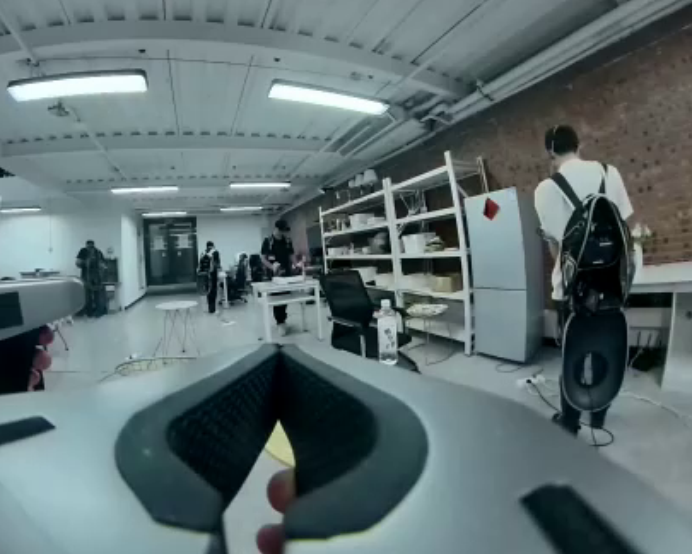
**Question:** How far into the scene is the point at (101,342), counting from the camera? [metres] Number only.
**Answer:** 2.72

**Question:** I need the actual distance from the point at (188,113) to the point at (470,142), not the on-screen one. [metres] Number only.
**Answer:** 3.37

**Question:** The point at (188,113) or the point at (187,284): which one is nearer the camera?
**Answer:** point at (188,113)

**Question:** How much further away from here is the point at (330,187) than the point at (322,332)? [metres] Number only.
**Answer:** 1.31

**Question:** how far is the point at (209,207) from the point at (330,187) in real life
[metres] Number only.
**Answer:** 2.61

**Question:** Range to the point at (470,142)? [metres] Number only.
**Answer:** 2.74

